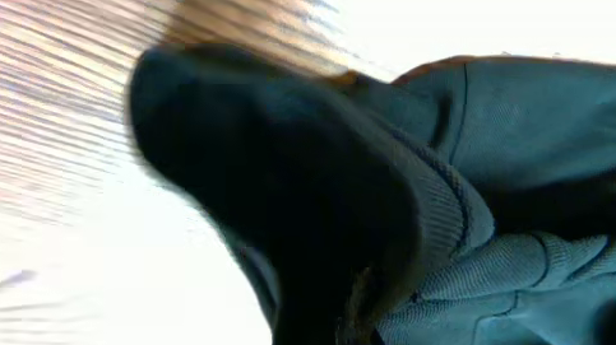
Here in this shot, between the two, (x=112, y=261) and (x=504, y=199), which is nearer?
(x=504, y=199)

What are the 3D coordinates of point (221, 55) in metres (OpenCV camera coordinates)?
(-0.029, -0.040, 0.147)

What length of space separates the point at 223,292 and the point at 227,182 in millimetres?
62

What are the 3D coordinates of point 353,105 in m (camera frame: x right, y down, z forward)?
(0.016, -0.023, 0.145)

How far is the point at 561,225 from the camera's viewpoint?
0.17 meters

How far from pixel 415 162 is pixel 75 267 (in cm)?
15.6

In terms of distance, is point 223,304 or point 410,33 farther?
point 223,304

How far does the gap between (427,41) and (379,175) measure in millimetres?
50

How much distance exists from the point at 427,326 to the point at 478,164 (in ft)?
0.29

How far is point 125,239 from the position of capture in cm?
18.5

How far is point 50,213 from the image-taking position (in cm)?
18.0

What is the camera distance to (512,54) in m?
0.14

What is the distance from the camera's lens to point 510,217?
0.17m

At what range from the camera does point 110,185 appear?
0.17 metres

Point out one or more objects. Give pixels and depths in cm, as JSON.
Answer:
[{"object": "shirt", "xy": [552, 267], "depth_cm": 16.7}]

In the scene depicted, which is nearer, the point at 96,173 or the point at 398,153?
the point at 398,153

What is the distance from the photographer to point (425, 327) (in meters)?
0.20

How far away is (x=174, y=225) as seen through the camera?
18.1 cm
